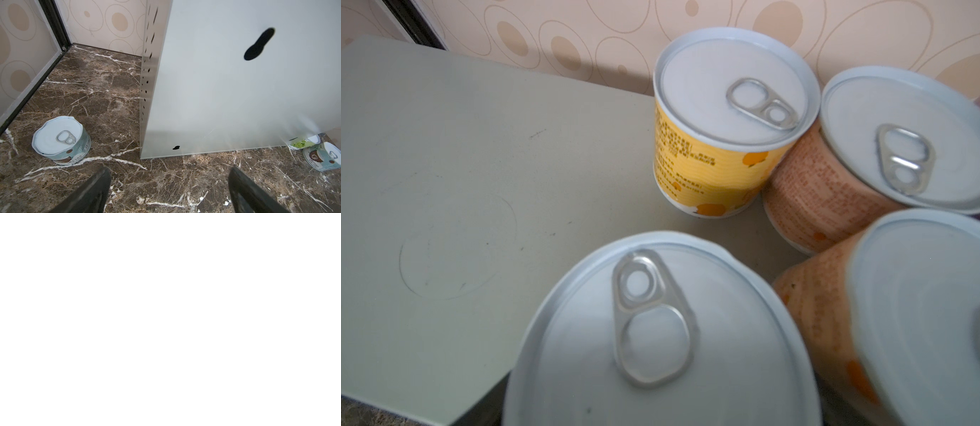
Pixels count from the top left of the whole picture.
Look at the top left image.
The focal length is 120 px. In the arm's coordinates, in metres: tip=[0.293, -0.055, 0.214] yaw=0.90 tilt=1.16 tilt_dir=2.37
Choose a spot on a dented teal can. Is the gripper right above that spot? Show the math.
Dented teal can: pixel (60, 140)
Spot straight below the gripper: (144, 197)
Error right in the image: about -0.167 m
Error up in the image: about 0.073 m
Image right, in the arm's axes = (cos(yaw), sin(yaw)) = (cos(0.90), sin(0.90)) = (0.622, 0.783)
Image up, in the arm's axes = (-sin(yaw), cos(yaw)) = (-0.783, 0.622)
Move = error right * image right + error up * image up = -0.167 * (0.622, 0.783) + 0.073 * (-0.783, 0.622) = (-0.161, -0.085) m
Target = tip + move = (0.293, -0.055) + (-0.161, -0.085) = (0.132, -0.140) m
Distance to move = sqrt((-0.161)^2 + (-0.085)^2) = 0.182 m
Lined up (within 0.02 m)? 0.182 >= 0.02, so no
